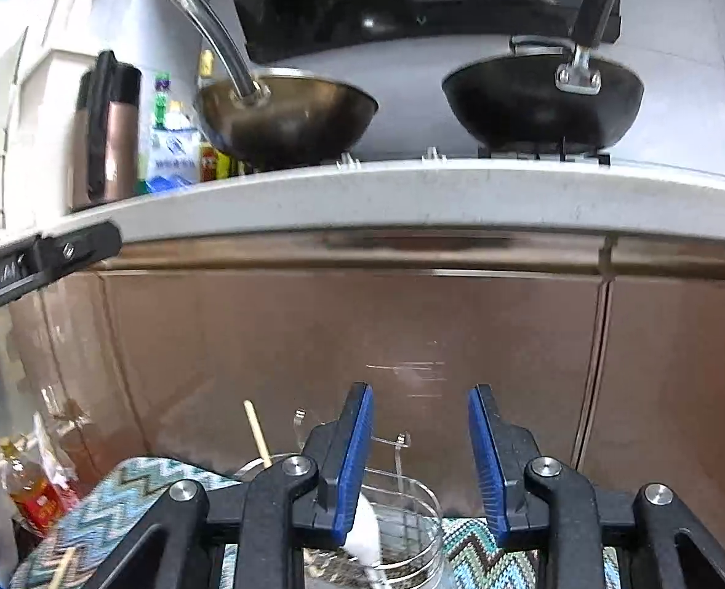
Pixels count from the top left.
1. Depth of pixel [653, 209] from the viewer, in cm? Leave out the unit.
21.4
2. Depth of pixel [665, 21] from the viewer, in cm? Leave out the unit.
52.4
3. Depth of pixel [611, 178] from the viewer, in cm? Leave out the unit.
22.0
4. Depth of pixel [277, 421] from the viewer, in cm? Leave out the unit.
37.6
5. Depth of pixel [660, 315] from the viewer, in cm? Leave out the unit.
23.7
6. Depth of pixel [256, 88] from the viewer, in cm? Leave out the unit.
44.5
